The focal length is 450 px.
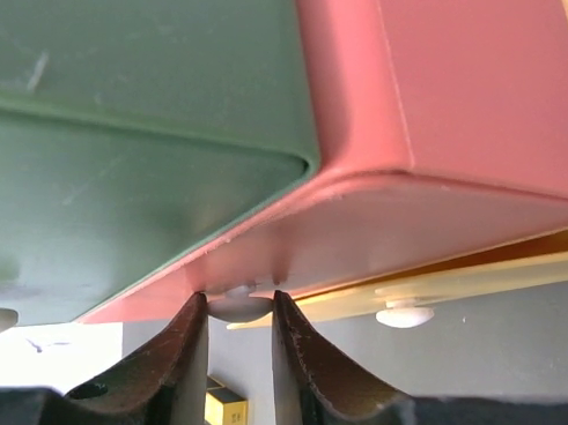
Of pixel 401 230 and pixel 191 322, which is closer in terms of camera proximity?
pixel 401 230

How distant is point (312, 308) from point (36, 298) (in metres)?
0.112

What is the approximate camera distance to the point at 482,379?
191mm

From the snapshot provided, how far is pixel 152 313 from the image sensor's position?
7.06 inches

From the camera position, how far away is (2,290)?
97 mm

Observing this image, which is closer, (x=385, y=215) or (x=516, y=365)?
(x=385, y=215)

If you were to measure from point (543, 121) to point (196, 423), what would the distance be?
0.089 m

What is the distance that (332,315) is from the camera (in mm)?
245

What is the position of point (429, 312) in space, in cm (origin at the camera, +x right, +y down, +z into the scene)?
(5.4, 3.8, 17.1)

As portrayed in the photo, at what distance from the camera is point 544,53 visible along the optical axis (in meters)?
0.084

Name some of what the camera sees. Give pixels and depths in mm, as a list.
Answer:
- gold case (227,409): 341 mm
- red drawer (440,109): 58 mm

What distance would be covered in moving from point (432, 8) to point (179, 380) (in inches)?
2.76

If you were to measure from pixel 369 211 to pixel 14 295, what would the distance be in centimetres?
8.8

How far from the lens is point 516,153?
2.63 inches

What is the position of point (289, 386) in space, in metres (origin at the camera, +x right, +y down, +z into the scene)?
(0.001, 0.035, 0.089)

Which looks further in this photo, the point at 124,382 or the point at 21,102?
the point at 124,382

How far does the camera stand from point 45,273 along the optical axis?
0.275 feet

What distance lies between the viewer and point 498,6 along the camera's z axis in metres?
0.078
